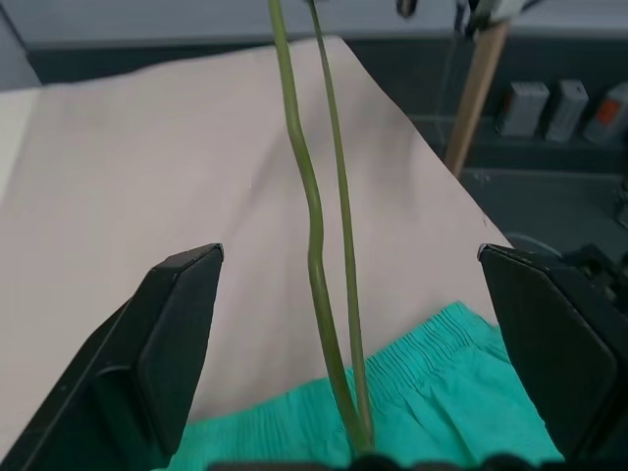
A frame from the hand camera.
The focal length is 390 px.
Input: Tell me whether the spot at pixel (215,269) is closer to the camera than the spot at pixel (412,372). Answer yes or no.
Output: yes
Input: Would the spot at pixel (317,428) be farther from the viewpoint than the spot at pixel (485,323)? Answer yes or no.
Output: no
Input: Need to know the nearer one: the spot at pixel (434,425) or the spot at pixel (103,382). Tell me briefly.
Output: The spot at pixel (103,382) is closer to the camera.
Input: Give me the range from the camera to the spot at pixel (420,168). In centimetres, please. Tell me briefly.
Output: Its depth is about 34.7 cm.
